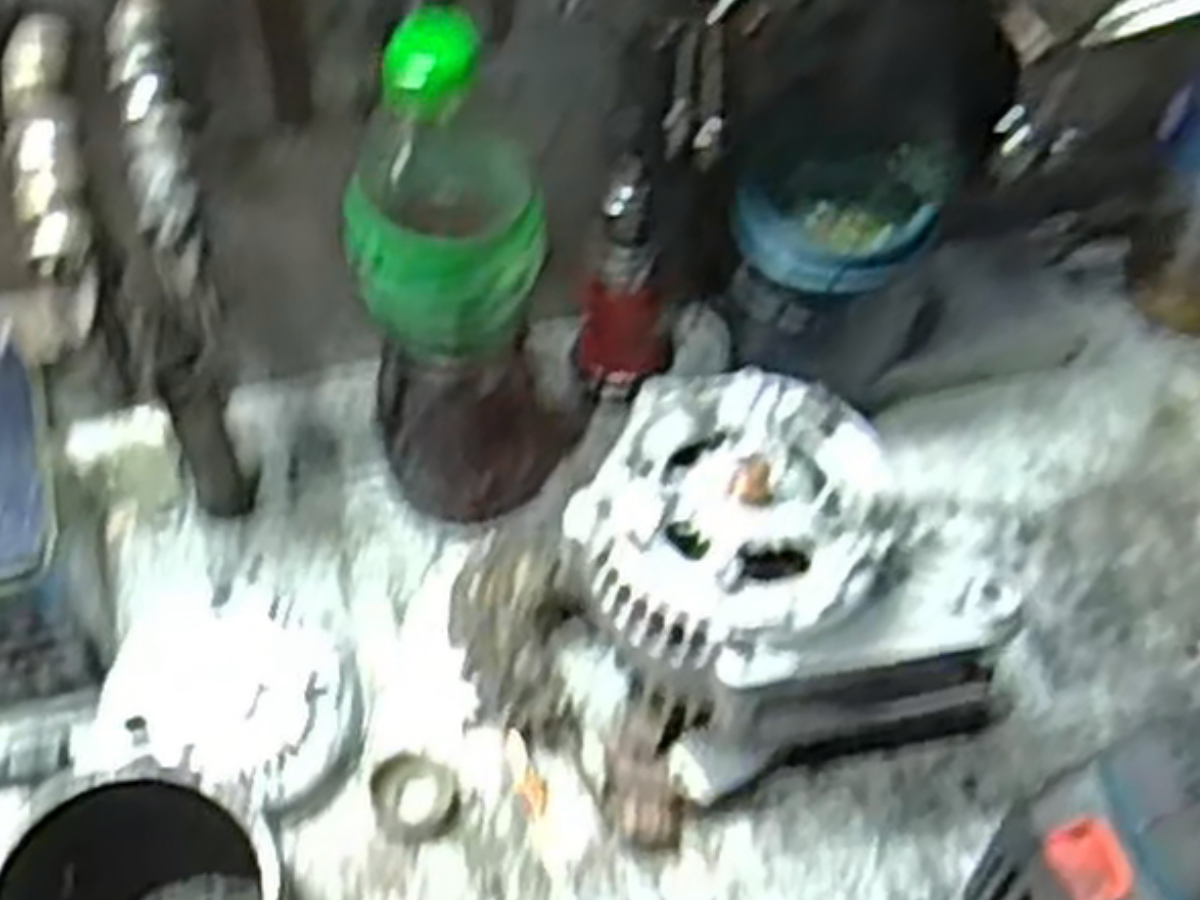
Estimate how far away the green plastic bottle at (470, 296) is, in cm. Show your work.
Endpoints: (418, 7), (483, 527)
Real span ≈ 22.4 cm
Span in pixels = √((483 - 418)² + (527 - 7)²) = 524 px
Focal length ≈ 1560 px
Depth = focal length × real span / span in pixels = 1560 × 22.4 / 524 = 66.7 cm
